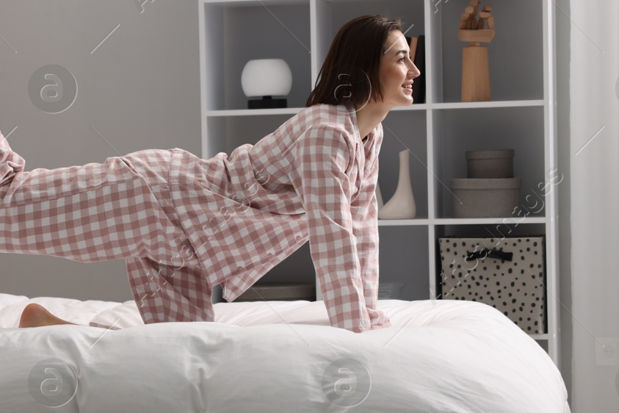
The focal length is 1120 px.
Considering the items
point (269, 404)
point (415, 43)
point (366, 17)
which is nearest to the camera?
point (269, 404)

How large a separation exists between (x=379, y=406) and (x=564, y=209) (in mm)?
1996

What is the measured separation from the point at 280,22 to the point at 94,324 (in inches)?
65.4

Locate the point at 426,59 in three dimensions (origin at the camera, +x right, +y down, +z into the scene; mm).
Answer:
(358, -452, 3499)

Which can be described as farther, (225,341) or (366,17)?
(366,17)

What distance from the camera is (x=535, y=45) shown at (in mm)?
3750

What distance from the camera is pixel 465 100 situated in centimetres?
359

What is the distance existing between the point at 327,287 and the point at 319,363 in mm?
340

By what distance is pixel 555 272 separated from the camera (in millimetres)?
3480

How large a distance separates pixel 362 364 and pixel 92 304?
124cm

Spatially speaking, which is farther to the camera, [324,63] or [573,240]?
[573,240]

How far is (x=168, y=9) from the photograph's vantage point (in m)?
3.92

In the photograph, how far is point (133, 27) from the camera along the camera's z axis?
393cm

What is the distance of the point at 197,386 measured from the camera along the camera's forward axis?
6.38ft

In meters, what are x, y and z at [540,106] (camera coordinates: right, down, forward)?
(0.72, -0.31, 3.60)

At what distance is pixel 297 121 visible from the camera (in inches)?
98.5

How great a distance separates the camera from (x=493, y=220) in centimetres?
353

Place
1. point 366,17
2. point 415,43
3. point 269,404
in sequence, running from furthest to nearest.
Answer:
1. point 415,43
2. point 366,17
3. point 269,404

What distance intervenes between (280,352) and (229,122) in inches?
75.3

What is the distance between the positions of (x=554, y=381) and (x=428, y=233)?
1.21 meters

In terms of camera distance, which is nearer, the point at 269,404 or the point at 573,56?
the point at 269,404

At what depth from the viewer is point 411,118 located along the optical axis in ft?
12.5

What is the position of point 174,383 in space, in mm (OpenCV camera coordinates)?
(-237, 310, 1941)
